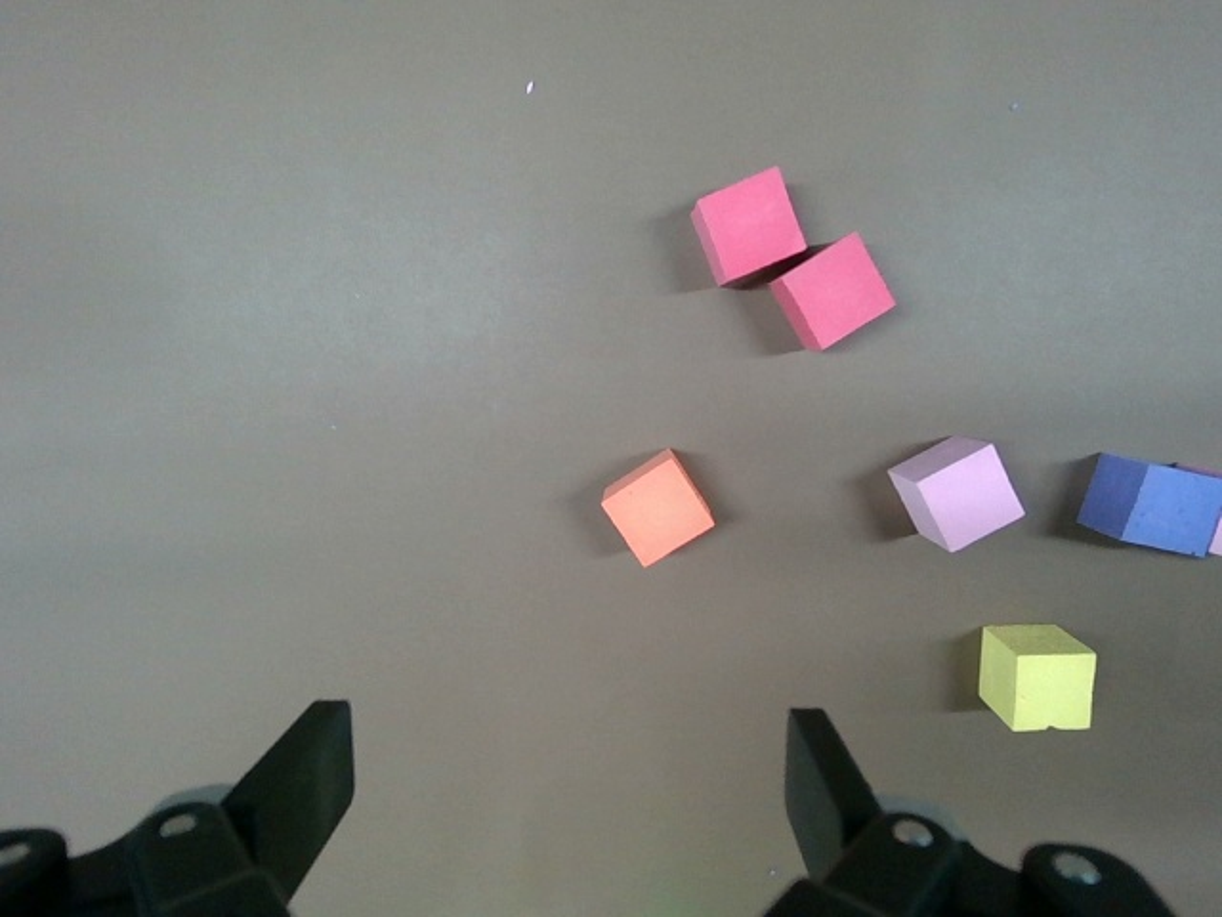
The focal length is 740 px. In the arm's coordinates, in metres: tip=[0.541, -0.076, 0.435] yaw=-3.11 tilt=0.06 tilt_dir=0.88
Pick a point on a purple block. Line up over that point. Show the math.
Purple block: pixel (957, 491)
Going straight down, the gripper lands at: (623, 481)
Error right in the picture ≈ 0.242 m
Error up in the picture ≈ -0.008 m
Picture right, in the arm's axes = (cos(yaw), sin(yaw)) = (cos(-3.11), sin(-3.11)) = (-1.000, -0.032)
Picture up, in the arm's axes = (-sin(yaw), cos(yaw)) = (0.032, -1.000)
Move = error right · picture right + error up · picture up = 0.242 · (-1.000, -0.032) + (-0.008) · (0.032, -1.000) = (-0.242, 0.000) m
Goal = tip + move = (0.541, -0.076) + (-0.242, 0.000) = (0.299, -0.076) m
Distance to move = √((-0.242)² + 0.000²) = 0.242 m
Lined up already (within 0.02 m)? 0.242 ≥ 0.02, so no
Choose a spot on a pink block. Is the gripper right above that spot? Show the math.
Pink block: pixel (749, 230)
Going straight down, the gripper lands at: (623, 481)
Error right in the picture ≈ 0.091 m
Error up in the picture ≈ 0.177 m
Picture right, in the arm's axes = (cos(yaw), sin(yaw)) = (cos(-3.11), sin(-3.11)) = (-1.000, -0.032)
Picture up, in the arm's axes = (-sin(yaw), cos(yaw)) = (0.032, -1.000)
Move = error right · picture right + error up · picture up = 0.091 · (-1.000, -0.032) + 0.177 · (0.032, -1.000) = (-0.085, -0.180) m
Goal = tip + move = (0.541, -0.076) + (-0.085, -0.180) = (0.456, -0.256) m
Distance to move = √((-0.085)² + (-0.180)²) = 0.199 m
Lined up (within 0.02 m)? 0.199 ≥ 0.02, so no
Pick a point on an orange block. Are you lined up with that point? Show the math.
Orange block: pixel (655, 505)
Going straight down, the gripper lands at: (623, 481)
Error right in the picture ≈ 0.024 m
Error up in the picture ≈ -0.016 m
Picture right, in the arm's axes = (cos(yaw), sin(yaw)) = (cos(-3.11), sin(-3.11)) = (-1.000, -0.032)
Picture up, in the arm's axes = (-sin(yaw), cos(yaw)) = (0.032, -1.000)
Move = error right · picture right + error up · picture up = 0.024 · (-1.000, -0.032) + (-0.016) · (0.032, -1.000) = (-0.025, 0.015) m
Goal = tip + move = (0.541, -0.076) + (-0.025, 0.015) = (0.516, -0.061) m
Distance to move = √((-0.025)² + 0.015²) = 0.029 m
Lined up (within 0.02 m)? 0.029 ≥ 0.02, so no
